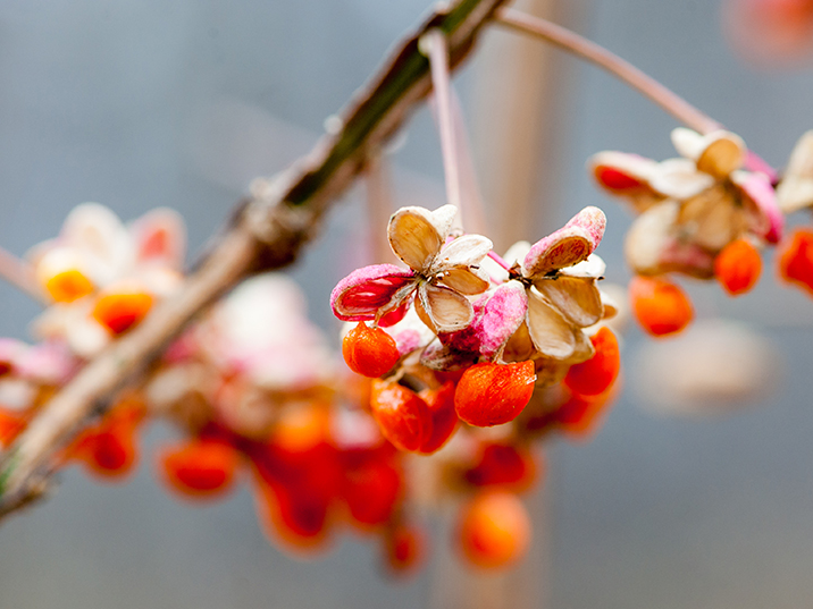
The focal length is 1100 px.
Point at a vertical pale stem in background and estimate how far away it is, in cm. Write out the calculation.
Pixel: (444, 115)
Edge pixels: (433, 28), (464, 226)
Size in pixels = √((464 - 433)² + (226 - 28)²) = 200 px
True size ≈ 1.5 cm
Distance = focal length · true size / size in pixels = 1100 · 1.5 / 200 = 8.2 cm
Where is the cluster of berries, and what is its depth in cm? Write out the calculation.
Pixel: (480, 358)
Edge pixels: (450, 205), (494, 566)
Size in pixels = √((494 - 450)² + (566 - 205)²) = 364 px
True size ≈ 2.6 cm
Distance = focal length · true size / size in pixels = 1100 · 2.6 / 364 = 7.9 cm
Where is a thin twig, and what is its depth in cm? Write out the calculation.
Pixel: (611, 67)
Edge pixels: (502, 8), (720, 126)
Size in pixels = √((720 - 502)² + (126 - 8)²) = 248 px
True size ≈ 2.1 cm
Distance = focal length · true size / size in pixels = 1100 · 2.1 / 248 = 9.3 cm
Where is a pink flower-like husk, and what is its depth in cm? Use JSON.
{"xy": [482, 329], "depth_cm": 7.6}
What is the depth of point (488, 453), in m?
0.117
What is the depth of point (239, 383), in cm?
12.2
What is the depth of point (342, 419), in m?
0.120
